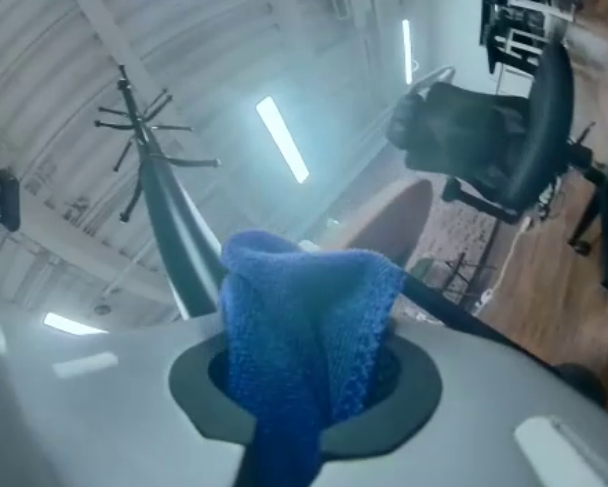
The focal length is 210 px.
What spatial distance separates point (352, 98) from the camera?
10.008 ft

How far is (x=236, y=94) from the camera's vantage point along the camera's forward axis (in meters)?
1.913

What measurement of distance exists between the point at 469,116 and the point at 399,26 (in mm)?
3830

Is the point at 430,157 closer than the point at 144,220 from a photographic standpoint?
Yes

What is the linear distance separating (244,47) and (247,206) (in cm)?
192.2

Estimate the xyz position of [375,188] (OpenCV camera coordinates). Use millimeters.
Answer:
(1199, -890, 3258)

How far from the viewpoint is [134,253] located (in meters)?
2.222

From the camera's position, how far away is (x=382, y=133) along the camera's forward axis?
3597 mm

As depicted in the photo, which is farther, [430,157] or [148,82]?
[148,82]

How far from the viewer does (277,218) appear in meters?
3.012

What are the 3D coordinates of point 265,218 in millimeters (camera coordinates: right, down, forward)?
(-643, -401, 3421)

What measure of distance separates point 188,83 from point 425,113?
2145mm

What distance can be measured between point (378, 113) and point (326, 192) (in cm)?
210.8

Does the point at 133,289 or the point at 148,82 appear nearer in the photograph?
the point at 148,82

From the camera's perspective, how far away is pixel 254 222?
2.899 m

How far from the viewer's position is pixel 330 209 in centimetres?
333.3

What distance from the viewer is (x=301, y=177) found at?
100.03 inches

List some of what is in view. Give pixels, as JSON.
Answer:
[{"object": "blue cloth", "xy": [308, 331]}]
